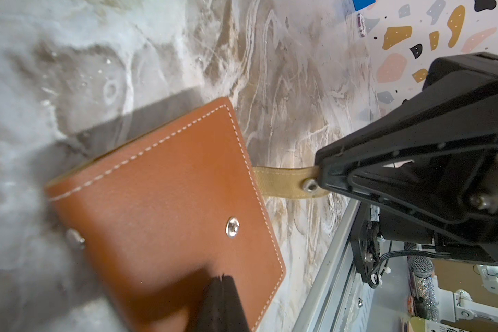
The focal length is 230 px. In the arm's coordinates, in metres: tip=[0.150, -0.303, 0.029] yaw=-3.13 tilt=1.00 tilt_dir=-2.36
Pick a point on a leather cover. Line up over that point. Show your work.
Leather cover: at (150, 202)
Where the gripper would land: (193, 279)
Gap right in the image ≈ -0.034 m
Gap up in the image ≈ 0.033 m
Image right, in the arm's axes = (cos(yaw), sin(yaw)) = (cos(-3.13), sin(-3.13)) = (-1.000, -0.012)
Image up, in the arm's axes = (-sin(yaw), cos(yaw)) = (0.012, -1.000)
Move = gap right * image right + gap up * image up = -0.034 * (-1.000, -0.012) + 0.033 * (0.012, -1.000) = (0.034, -0.033) m
New position = tip + move = (0.150, -0.303) + (0.034, -0.033) = (0.184, -0.336) m
Length of the move = sqrt(0.034^2 + (-0.033)^2) = 0.047 m
Lined up already (within 0.02 m)? 0.047 >= 0.02, so no
